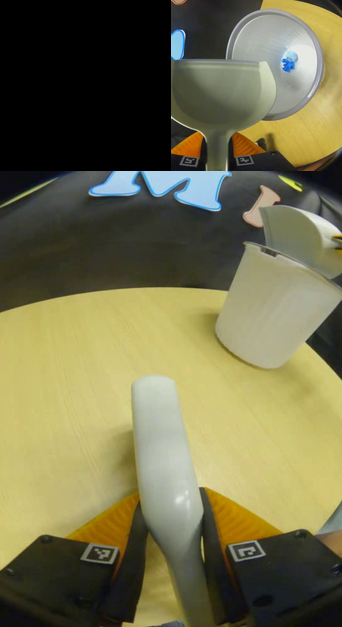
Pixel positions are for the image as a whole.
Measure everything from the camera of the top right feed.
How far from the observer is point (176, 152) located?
0.180ft

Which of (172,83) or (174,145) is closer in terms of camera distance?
(172,83)

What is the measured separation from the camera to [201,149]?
0.241 ft

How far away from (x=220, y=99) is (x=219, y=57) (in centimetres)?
31.2

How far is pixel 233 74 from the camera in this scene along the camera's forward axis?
0.502 ft

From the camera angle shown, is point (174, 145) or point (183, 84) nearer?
point (183, 84)

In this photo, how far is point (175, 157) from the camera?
4.4 cm

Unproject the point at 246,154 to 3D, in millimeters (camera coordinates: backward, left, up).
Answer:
(-80, 2, -76)

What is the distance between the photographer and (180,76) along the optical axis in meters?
0.119

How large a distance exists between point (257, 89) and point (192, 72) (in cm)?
10.6

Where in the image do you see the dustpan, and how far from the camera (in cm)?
(216, 90), 14.0 cm

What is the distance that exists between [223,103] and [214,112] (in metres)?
0.019

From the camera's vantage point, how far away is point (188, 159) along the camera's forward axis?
0.049 meters

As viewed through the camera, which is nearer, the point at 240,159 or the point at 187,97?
the point at 240,159

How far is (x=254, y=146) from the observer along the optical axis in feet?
0.318

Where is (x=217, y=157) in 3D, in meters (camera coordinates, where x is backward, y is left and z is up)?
(-0.076, 0.029, -0.084)

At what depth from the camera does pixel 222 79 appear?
145mm

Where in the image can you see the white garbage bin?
[309,63]

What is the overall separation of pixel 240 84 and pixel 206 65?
60 millimetres
